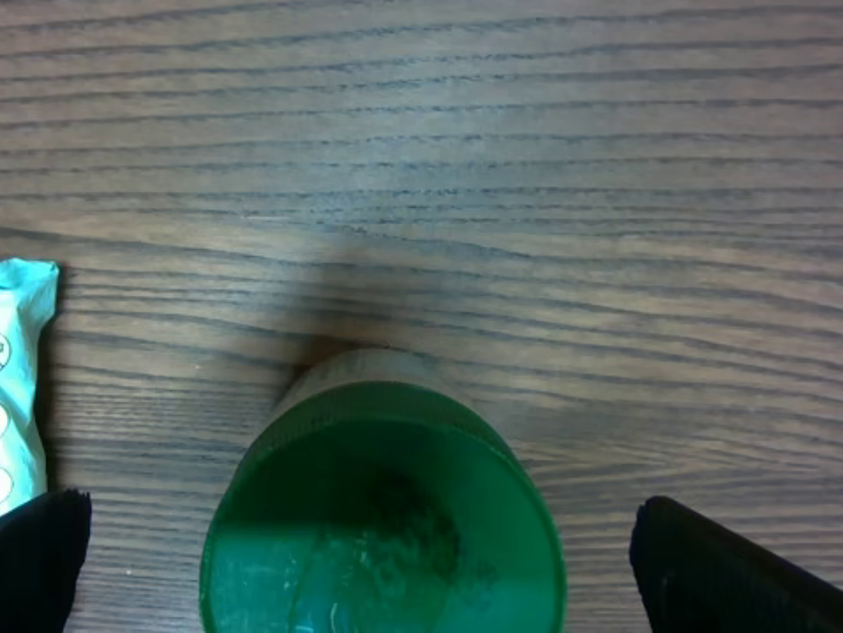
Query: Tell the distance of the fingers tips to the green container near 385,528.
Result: roughly 0.7 cm
